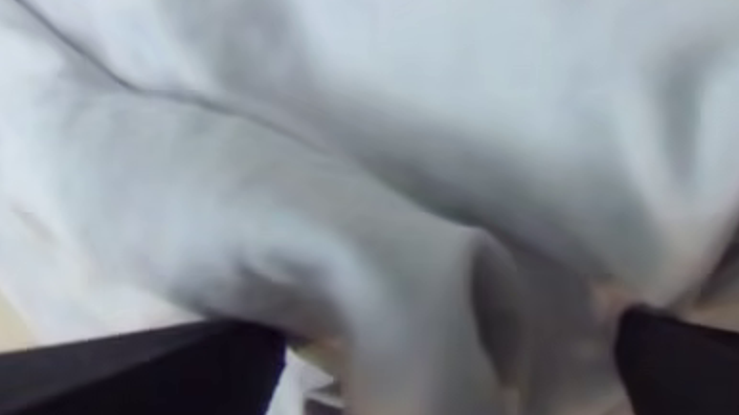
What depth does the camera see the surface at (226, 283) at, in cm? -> 10.9cm
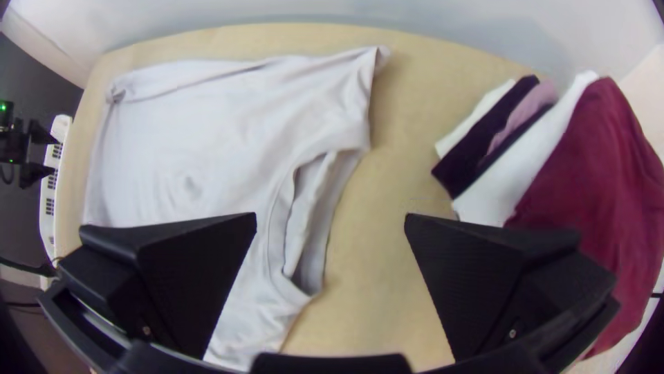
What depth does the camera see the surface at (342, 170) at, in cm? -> 26.8cm
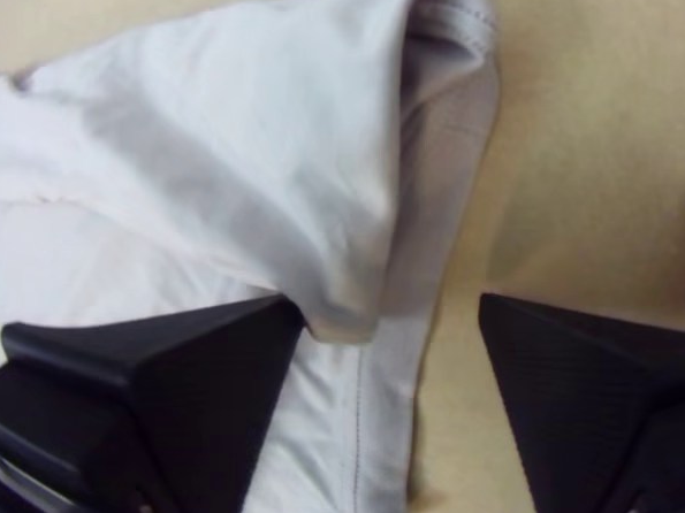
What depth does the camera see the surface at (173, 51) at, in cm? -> 11.0cm
